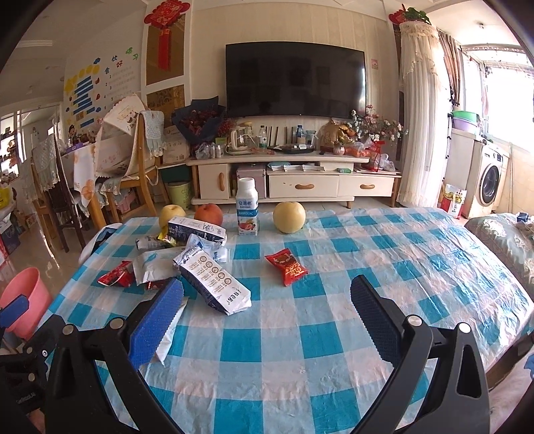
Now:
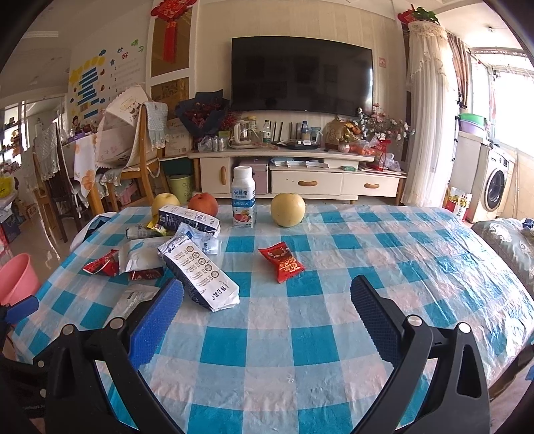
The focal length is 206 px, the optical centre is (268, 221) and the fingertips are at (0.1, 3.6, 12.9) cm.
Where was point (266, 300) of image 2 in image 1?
[275, 302]
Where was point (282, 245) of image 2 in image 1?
[286, 252]
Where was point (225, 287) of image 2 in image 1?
[237, 292]
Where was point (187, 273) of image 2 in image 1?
[202, 281]
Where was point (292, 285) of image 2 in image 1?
[298, 287]
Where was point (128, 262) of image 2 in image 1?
[144, 273]
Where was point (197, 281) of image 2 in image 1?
[212, 288]
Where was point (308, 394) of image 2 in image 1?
[318, 382]
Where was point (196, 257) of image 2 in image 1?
[209, 266]
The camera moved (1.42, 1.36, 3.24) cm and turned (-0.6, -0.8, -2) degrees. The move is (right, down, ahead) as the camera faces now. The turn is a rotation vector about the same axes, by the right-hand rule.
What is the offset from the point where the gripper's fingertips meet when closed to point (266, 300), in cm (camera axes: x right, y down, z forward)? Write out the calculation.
Match in image 1: (275, 302)
Lens distortion: small
Without the rotation = (275, 302) rotated by (0.6, 0.8, 2) degrees = (275, 300)
Shift in x = 275 - 266 = 9 px, too small to triangulate
Depth: about 28.9 cm
Right of the camera: about -0.2 cm
Down from the camera: about 11.8 cm
From the fingertips = (right, down, depth) - fingertips = (-0.2, 11.8, 28.9) - (0.1, 3.6, 12.9) = (-0.3, 8.2, 16.0) cm
Between the fingers? no
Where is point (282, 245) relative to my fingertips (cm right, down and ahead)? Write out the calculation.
Match in image 1: (286, 252)
Lens distortion: small
Without the rotation = (286, 252) rotated by (0.6, 0.8, 2) degrees = (288, 250)
Shift in x = 288 - 282 = 6 px, too small to triangulate
Depth: about 38.0 cm
Right of the camera: about 2.6 cm
Down from the camera: about 4.6 cm
From the fingertips = (right, down, depth) - fingertips = (2.6, 4.6, 38.0) - (0.1, 3.6, 12.9) = (2.5, 1.0, 25.1) cm
Between the fingers? no
